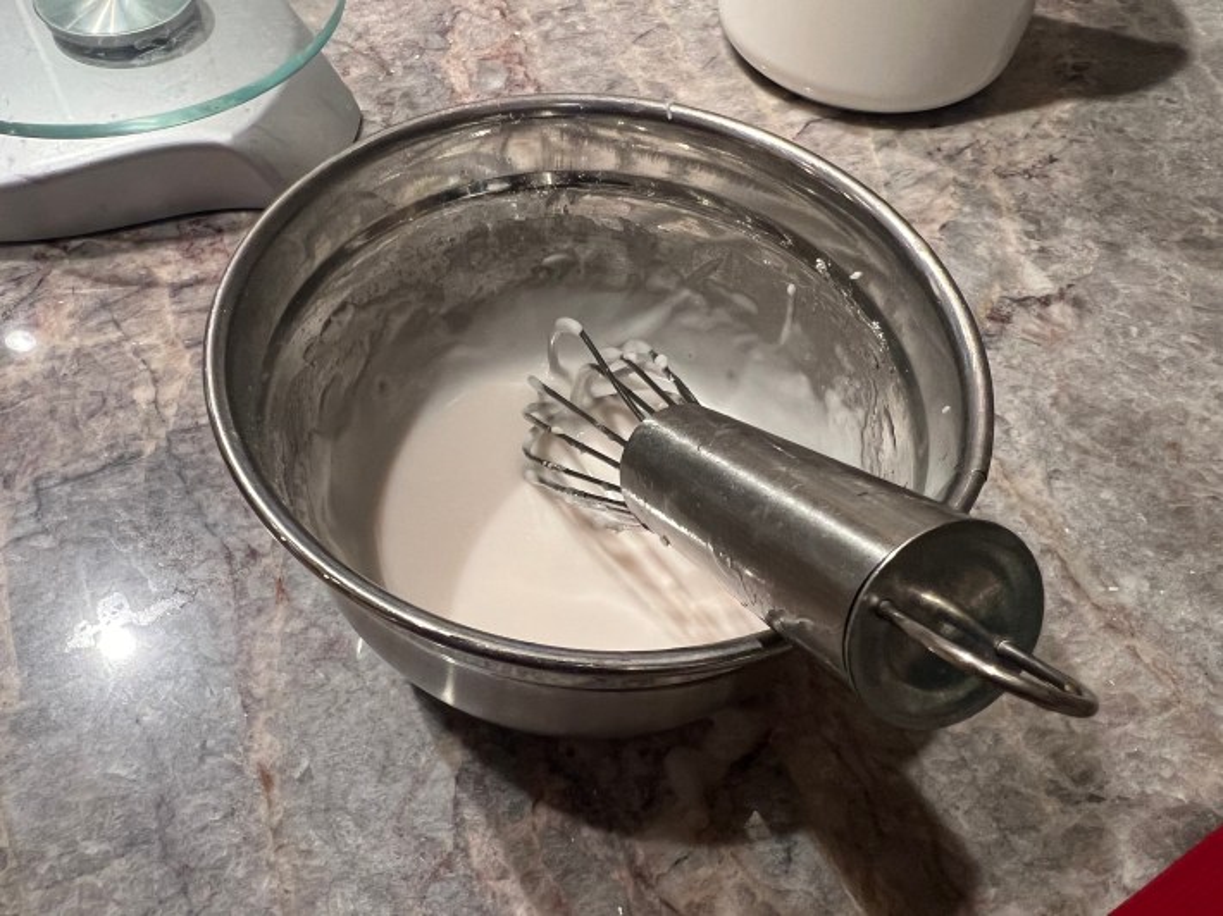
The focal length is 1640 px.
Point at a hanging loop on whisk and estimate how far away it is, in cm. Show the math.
Pixel: (1001, 667)
Opposite edges: (875, 612), (1096, 708)
Size in pixels = sqrt((1096 - 875)^2 + (708 - 612)^2) = 241 px
Actual size: about 4.1 cm
Distance = focal length * actual size / size in pixels = 1640 * 4.1 / 241 = 27.9 cm
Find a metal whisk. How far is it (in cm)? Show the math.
Pixel: (803, 541)
Opposite edges: (534, 381), (1092, 711)
Size in pixels = sqrt((1092 - 534)^2 + (711 - 381)^2) = 648 px
Actual size: about 12.2 cm
Distance = focal length * actual size / size in pixels = 1640 * 12.2 / 648 = 30.9 cm
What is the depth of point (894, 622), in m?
0.291
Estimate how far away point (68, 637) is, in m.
0.427
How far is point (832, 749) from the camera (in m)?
0.410
